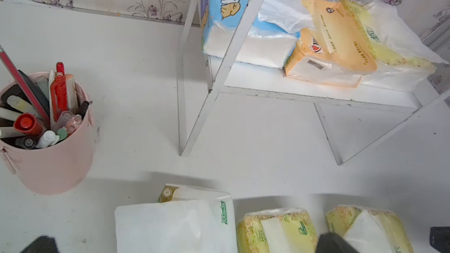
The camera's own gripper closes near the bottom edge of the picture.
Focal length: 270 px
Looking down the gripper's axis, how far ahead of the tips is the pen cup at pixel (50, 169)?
Projected onto the approach axis, the distance from the fingertips to the pen cup at pixel (50, 169) comes to 6.4 in.
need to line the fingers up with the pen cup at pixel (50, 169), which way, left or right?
Relative to the end effector, the pen cup at pixel (50, 169) falls on the left.
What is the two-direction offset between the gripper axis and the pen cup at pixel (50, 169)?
Aligning the claw with the pen cup at pixel (50, 169) in the gripper frame takes 5.8 in left and 4.4 in down.
